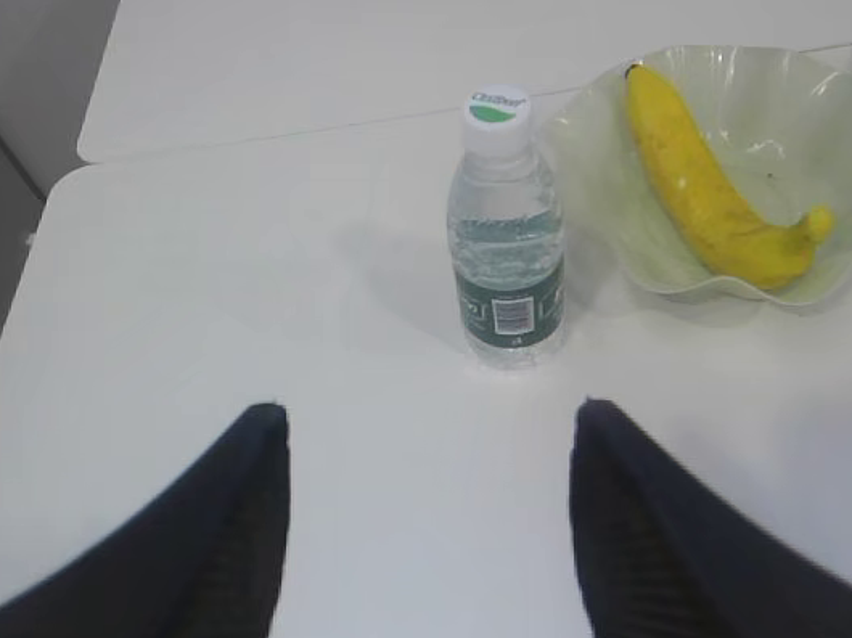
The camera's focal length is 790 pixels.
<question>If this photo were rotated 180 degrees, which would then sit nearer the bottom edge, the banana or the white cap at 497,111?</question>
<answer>the white cap</answer>
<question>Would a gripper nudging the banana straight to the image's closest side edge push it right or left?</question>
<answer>right</answer>
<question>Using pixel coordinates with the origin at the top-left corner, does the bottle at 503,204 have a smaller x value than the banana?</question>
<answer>yes</answer>
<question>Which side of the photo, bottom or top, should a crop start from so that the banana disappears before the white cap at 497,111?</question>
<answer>bottom</answer>
